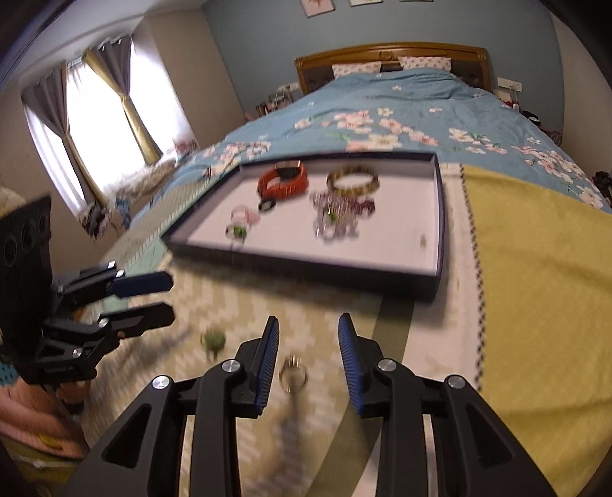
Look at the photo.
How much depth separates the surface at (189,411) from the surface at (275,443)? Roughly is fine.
4 cm
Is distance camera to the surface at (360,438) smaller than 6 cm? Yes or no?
No
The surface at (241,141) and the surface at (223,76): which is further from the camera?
The surface at (223,76)
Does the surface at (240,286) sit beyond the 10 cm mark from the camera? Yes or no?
Yes
